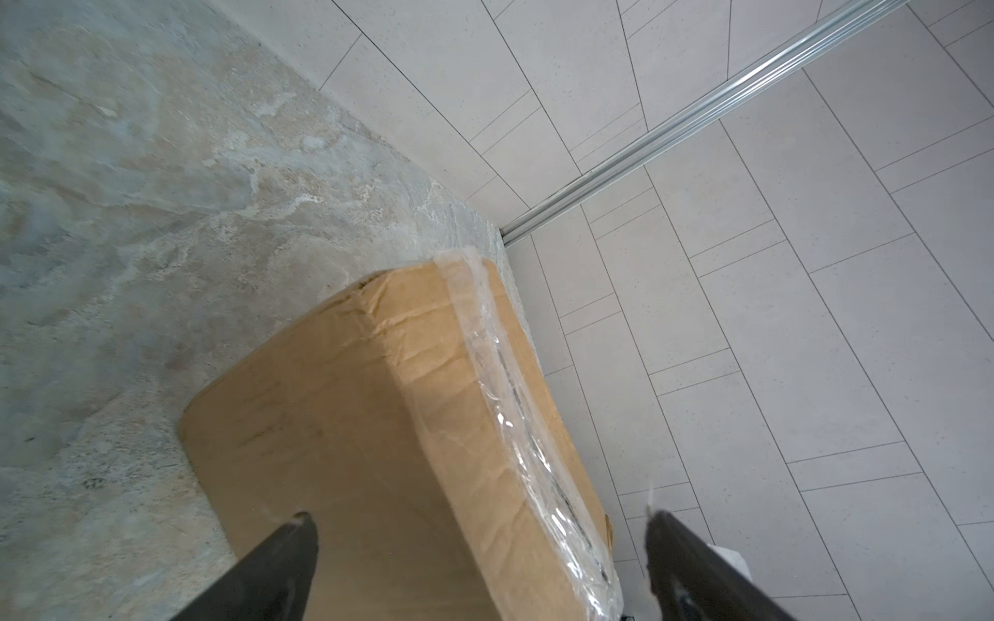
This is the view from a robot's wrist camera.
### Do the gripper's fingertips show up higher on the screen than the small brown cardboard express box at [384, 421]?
No.

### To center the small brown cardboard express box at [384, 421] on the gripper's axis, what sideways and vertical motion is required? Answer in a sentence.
Move 3.3 centimetres to the left and 0.5 centimetres up to align with the small brown cardboard express box.

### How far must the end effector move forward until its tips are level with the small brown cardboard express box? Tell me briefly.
3.7 centimetres.

